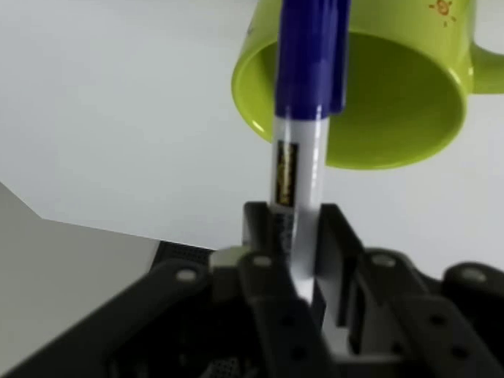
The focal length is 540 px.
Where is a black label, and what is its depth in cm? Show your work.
Pixel: (284, 192)
Opposite edges: (283, 206), (287, 142)
Size in the image = √((287 − 283)² + (206 − 142)²) = 64 px
Physical size ≈ 1.9 cm
Depth = focal length × physical size ÷ size in the image = 540 × 1.9 ÷ 64 = 16.0 cm
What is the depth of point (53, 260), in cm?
104.8
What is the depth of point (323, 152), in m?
0.153
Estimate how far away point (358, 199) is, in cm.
45.3
